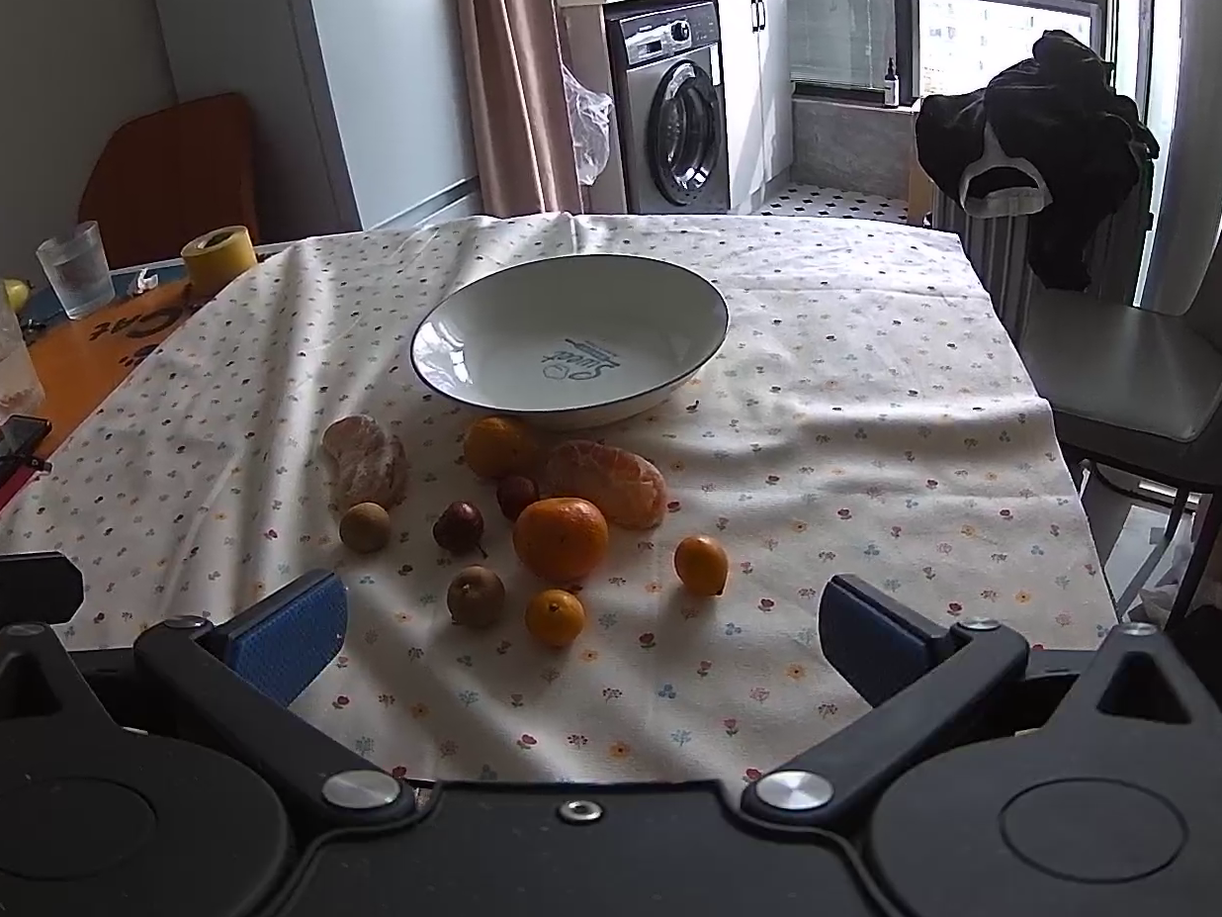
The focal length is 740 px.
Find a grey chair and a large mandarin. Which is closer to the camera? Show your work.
Grey chair: pixel (1190, 360), depth ≈ 89.5 cm
Large mandarin: pixel (560, 537), depth ≈ 33.5 cm
Compare the depths: 33.5 < 89.5
Closer to the camera: large mandarin
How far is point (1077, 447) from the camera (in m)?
0.889
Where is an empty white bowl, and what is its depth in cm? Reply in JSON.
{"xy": [569, 339], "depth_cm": 53.0}
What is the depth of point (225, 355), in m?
0.595
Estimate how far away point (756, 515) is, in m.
0.370
